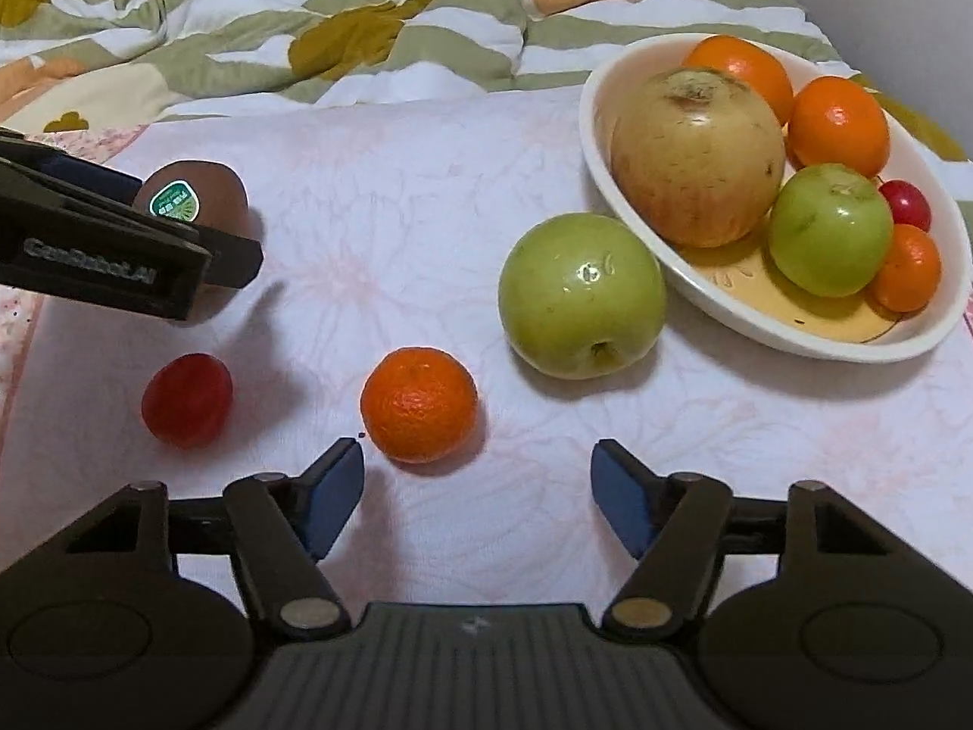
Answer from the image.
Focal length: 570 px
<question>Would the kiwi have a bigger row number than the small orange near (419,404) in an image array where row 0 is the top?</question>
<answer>no</answer>
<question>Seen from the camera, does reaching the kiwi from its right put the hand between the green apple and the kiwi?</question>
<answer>yes</answer>
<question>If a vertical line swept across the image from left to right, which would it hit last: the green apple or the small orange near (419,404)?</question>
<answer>the green apple</answer>
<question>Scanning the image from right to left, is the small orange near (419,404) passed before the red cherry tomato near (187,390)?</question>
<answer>yes</answer>
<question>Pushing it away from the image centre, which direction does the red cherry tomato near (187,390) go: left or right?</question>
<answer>left</answer>
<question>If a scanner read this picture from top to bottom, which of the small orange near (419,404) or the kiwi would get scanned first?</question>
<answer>the kiwi</answer>
